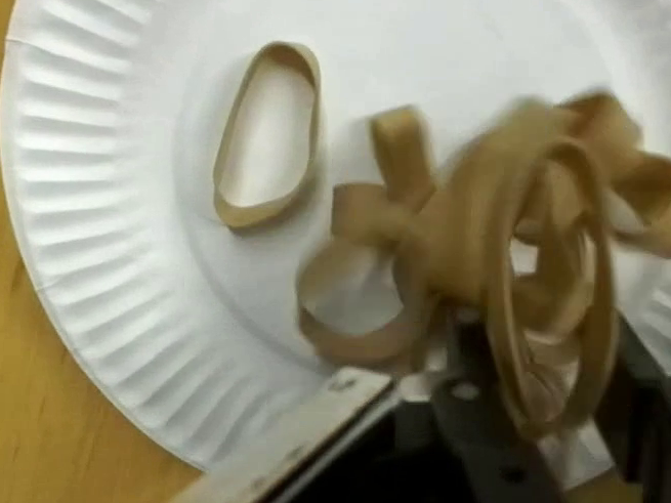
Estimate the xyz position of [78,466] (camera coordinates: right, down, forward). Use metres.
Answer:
(-0.085, 0.072, 0.257)

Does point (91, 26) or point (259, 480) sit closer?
point (259, 480)

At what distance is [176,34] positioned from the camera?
0.704 feet

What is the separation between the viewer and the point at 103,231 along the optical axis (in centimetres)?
22.7

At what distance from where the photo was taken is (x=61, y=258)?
226mm

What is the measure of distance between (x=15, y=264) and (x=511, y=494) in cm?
18.8

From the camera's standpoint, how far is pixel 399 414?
122 mm

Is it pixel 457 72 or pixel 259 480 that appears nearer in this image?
pixel 259 480

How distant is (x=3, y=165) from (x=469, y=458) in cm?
16.8

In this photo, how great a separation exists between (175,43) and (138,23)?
1.0cm

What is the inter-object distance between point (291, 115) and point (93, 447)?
0.128 meters

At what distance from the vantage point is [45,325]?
0.244 meters

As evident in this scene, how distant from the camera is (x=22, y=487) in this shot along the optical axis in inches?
10.24

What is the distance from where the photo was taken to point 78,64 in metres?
0.214

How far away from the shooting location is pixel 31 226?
0.223 meters

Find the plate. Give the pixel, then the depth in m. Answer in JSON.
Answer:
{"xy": [76, 138], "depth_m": 0.220}

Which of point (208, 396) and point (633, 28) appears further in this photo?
point (208, 396)

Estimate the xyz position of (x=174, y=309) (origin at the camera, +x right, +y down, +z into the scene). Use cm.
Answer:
(-4.8, 1.8, 23.4)
